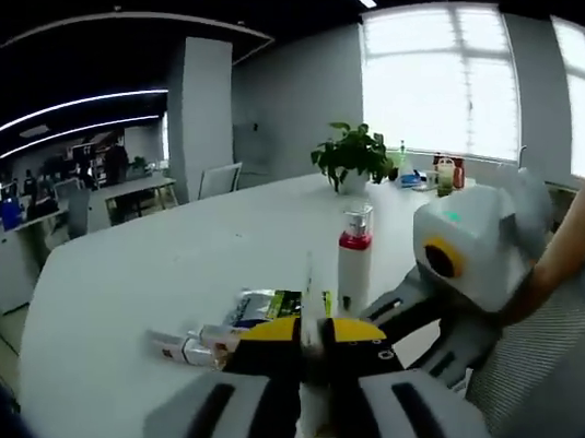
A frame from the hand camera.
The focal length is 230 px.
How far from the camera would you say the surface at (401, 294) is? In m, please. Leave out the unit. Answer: 0.15
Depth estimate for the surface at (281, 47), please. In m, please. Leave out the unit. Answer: 2.75
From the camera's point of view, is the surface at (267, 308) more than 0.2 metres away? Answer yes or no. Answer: Yes
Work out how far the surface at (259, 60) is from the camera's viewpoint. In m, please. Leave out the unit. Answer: 3.07
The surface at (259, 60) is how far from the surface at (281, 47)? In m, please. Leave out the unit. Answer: 0.48
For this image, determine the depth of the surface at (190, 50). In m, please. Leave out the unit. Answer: 2.11
